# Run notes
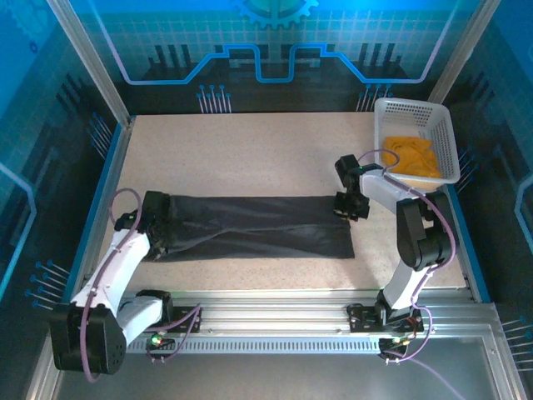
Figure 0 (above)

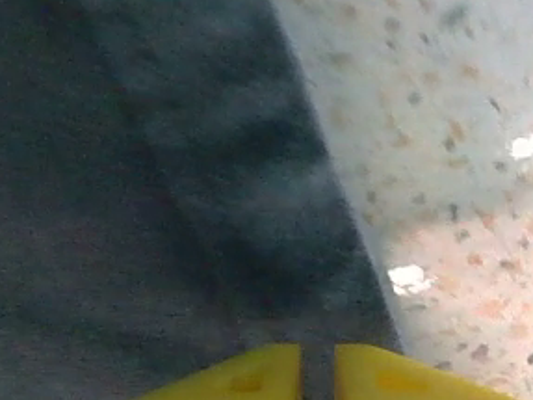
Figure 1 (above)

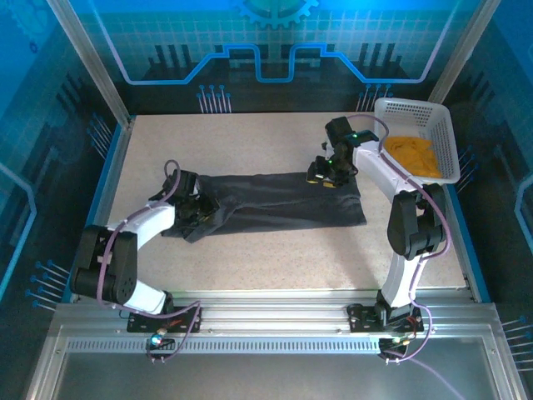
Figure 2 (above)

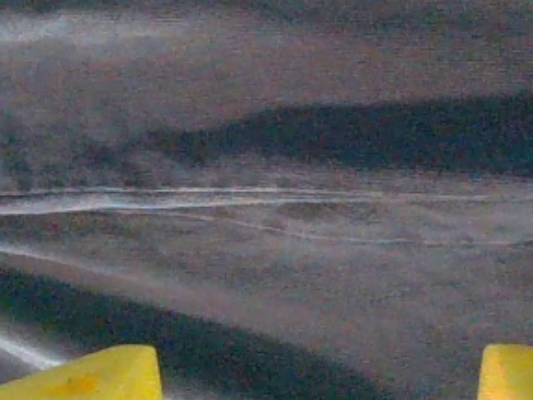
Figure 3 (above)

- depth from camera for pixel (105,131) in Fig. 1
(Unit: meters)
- 0.101 m or so.
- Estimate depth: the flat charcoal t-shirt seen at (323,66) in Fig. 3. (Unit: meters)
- Its depth is about 0.192 m.
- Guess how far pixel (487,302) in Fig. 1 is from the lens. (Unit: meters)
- Estimated at 0.114 m.
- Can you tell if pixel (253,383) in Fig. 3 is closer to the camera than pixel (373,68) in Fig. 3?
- No.
